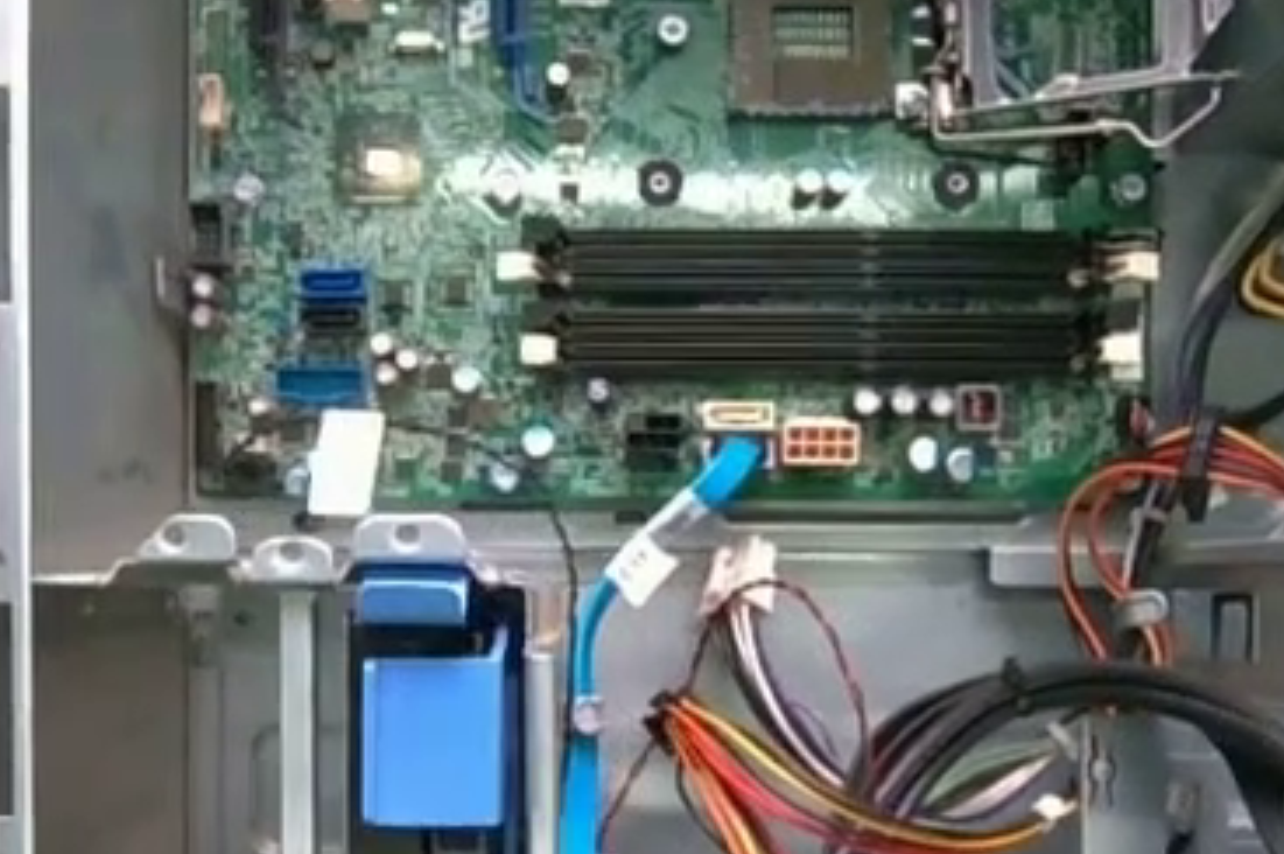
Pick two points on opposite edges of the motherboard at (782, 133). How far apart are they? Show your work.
Physical span: about 24.2 cm
Opposite edges: (194, 133), (1166, 133)
Span in the image = 1166 - 194 = 972 px
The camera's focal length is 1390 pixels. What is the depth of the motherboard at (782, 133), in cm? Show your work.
Distance from the camera = focal length * physical span / span in the image = 1390 * 24.2 / 972 = 34.6 cm
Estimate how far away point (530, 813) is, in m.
0.224
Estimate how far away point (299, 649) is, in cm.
21.7
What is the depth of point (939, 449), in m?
0.350
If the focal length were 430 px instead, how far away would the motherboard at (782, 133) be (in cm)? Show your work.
Distance from the camera = focal length * physical span / span in the image = 430 * 24.2 / 972 = 10.7 cm
